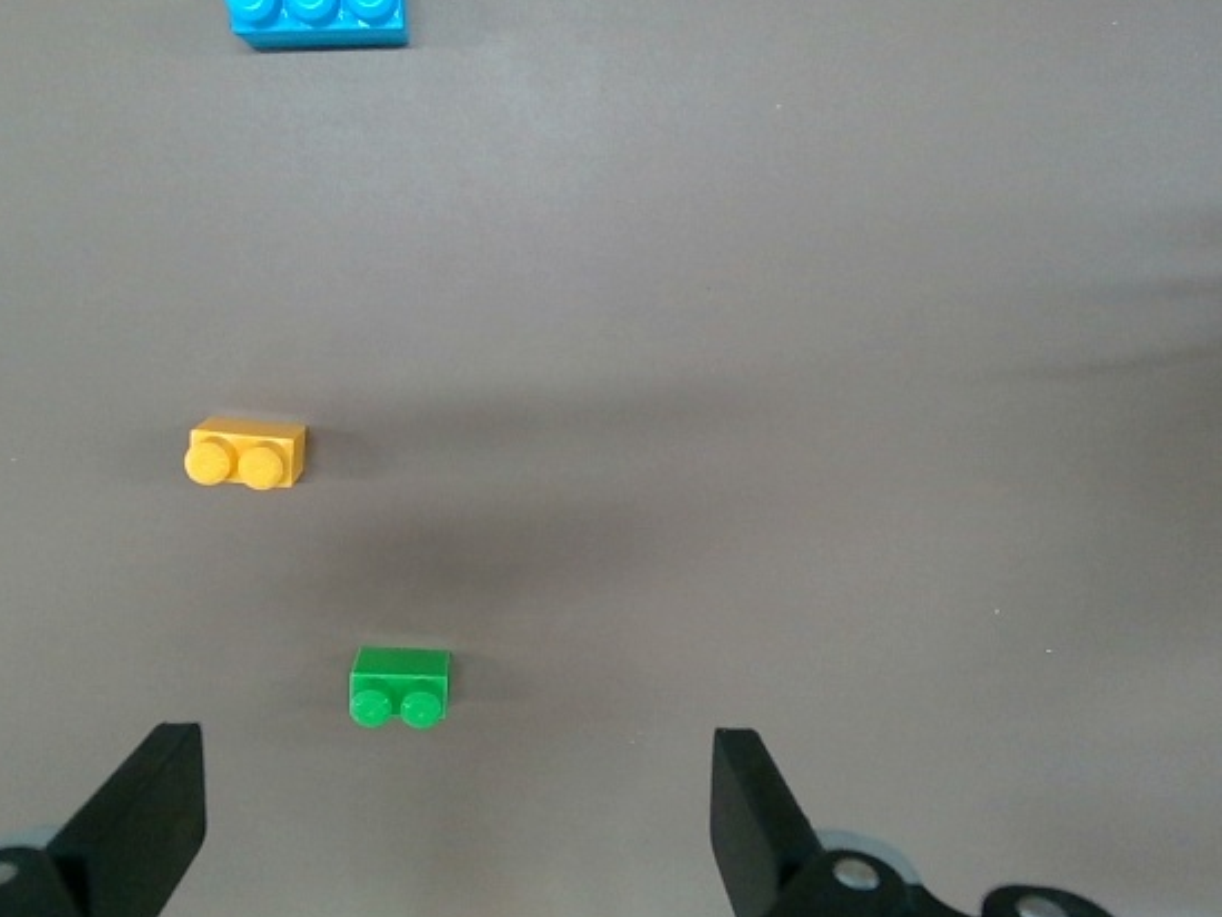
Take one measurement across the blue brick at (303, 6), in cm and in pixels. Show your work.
Actual span ≈ 9.4 cm
Endpoints: (228, 8), (404, 5)
Span in the image = √((404 − 228)² + (8 − 5)²) = 176 px
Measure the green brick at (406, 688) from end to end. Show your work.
Actual span ≈ 6.4 cm
Endpoints: (350, 686), (447, 690)
Span in the image = √((447 − 350)² + (690 − 686)²) = 97 px
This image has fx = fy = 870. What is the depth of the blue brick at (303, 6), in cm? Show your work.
Depth = focal length × actual span ÷ span in the image = 870 × 9.4 ÷ 176 = 46.5 cm
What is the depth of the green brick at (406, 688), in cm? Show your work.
Depth = focal length × actual span ÷ span in the image = 870 × 6.4 ÷ 97 = 57.4 cm
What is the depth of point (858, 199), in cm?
54.1
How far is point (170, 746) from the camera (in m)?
0.138
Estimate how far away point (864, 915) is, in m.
0.097
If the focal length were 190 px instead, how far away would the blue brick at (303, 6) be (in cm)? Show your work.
Depth = focal length × actual span ÷ span in the image = 190 × 9.4 ÷ 176 = 10.1 cm
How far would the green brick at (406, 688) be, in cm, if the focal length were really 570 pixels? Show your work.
Depth = focal length × actual span ÷ span in the image = 570 × 6.4 ÷ 97 = 37.6 cm
